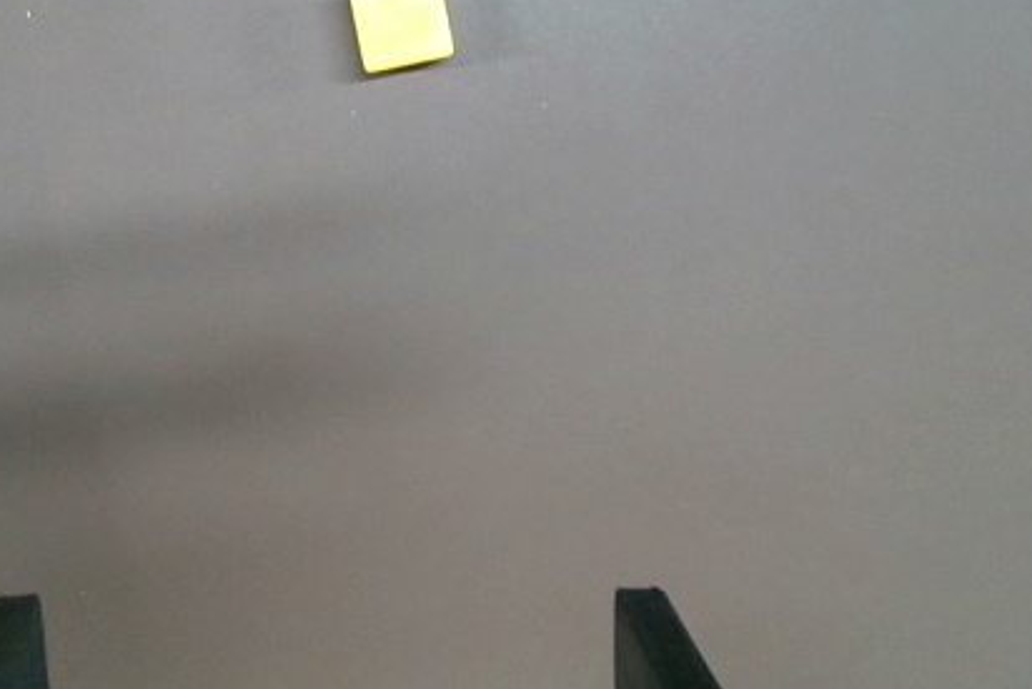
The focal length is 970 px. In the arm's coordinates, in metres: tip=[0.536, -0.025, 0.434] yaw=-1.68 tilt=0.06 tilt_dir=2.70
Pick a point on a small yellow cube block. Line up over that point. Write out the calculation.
Small yellow cube block: pixel (402, 18)
Going straight down, the gripper lands at: (383, 228)
Offset right in the picture ≈ 0.013 m
Offset up in the picture ≈ 0.122 m
Picture right, in the arm's axes = (cos(yaw), sin(yaw)) = (cos(-1.68), sin(-1.68)) = (-0.109, -0.994)
Picture up, in the arm's axes = (-sin(yaw), cos(yaw)) = (0.994, -0.109)
Move = offset right · picture right + offset up · picture up = 0.013 · (-0.109, -0.994) + 0.122 · (0.994, -0.109) = (0.120, -0.026) m
Target = tip + move = (0.536, -0.025) + (0.120, -0.026) = (0.656, -0.051) m
Length of the move = √(0.120² + (-0.026)²) = 0.123 m
Lined up already (within 0.02 m)? 0.123 ≥ 0.02, so no
